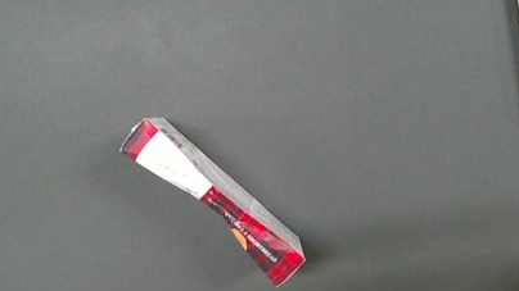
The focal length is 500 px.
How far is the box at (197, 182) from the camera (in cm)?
50.2
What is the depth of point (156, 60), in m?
0.56
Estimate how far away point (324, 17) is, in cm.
55.3
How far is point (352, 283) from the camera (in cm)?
61.1
